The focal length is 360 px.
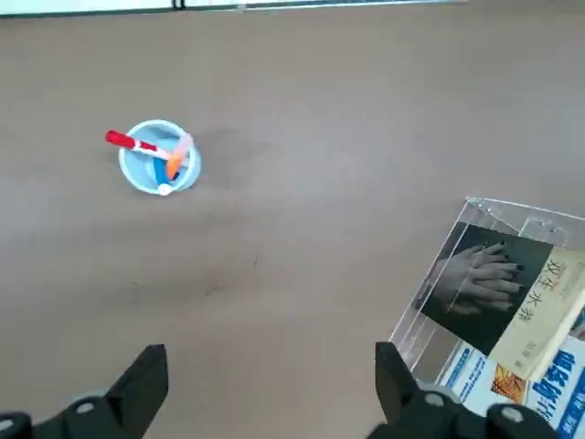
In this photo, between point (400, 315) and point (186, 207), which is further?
point (400, 315)

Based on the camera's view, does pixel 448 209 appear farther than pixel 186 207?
Yes

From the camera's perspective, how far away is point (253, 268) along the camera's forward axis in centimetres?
55.9

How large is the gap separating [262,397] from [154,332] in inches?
8.01

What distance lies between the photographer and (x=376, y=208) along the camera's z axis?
1.882ft

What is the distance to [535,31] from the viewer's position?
1.898 feet

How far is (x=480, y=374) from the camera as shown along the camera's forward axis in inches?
18.69

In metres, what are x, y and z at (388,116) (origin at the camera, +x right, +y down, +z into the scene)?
(0.152, -0.167, 0.564)

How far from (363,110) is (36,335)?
61.0 cm

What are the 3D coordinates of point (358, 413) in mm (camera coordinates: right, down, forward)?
(110, 327, 597)

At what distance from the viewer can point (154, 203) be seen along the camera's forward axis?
53.5 cm

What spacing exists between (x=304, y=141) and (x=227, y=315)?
0.30 meters

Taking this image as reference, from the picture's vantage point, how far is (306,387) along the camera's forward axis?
58.4 centimetres

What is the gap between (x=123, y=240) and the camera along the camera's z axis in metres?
0.53

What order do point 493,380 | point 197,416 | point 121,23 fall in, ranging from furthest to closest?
point 197,416 → point 121,23 → point 493,380

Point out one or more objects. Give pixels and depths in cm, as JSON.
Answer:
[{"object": "book", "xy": [490, 291], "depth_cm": 48.4}, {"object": "long three-layer storage rack", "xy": [428, 309], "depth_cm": 55.9}]

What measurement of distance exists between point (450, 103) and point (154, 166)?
0.47 metres

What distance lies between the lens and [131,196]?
0.53m
